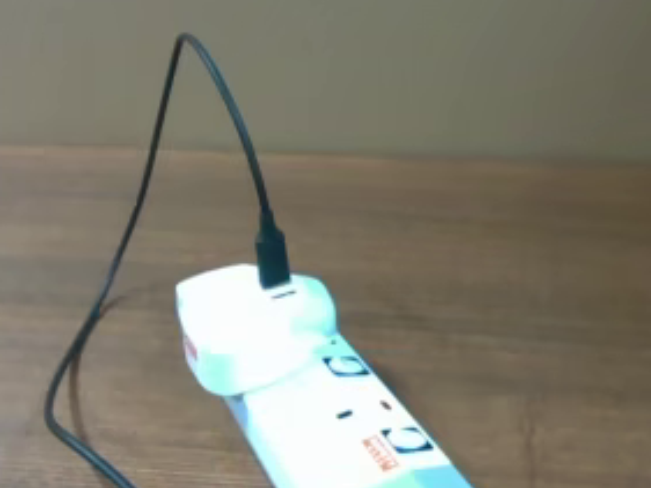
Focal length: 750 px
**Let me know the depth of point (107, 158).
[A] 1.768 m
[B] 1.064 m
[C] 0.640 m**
C

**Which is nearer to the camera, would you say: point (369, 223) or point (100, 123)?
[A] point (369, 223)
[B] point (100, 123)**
A

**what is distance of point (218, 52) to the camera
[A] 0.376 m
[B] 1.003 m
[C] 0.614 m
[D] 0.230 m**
C

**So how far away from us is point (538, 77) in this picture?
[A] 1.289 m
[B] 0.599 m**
B

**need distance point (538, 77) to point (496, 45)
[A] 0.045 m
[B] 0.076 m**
A

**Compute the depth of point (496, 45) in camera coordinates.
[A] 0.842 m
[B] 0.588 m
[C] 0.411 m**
B

